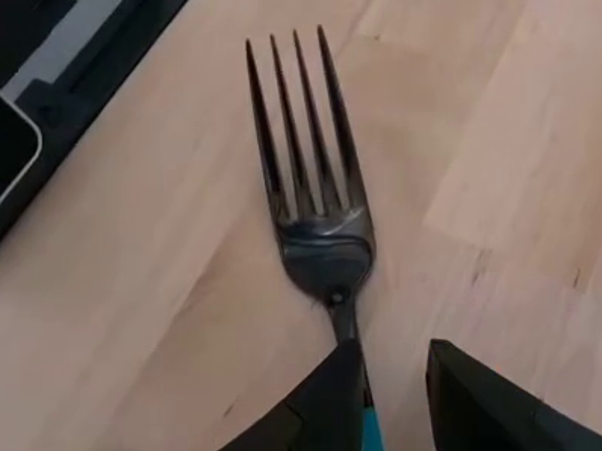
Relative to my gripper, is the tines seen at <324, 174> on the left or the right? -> Left.
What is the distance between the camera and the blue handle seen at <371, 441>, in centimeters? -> Around 10.3 centimetres.
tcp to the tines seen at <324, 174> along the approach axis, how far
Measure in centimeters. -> Around 2.7 centimetres.
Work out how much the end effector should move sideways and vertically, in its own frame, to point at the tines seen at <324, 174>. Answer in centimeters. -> 1.8 centimetres left and 3.6 centimetres up.
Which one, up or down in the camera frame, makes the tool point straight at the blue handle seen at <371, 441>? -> Down.
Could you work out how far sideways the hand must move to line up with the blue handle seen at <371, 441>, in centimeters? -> 0.7 centimetres left.
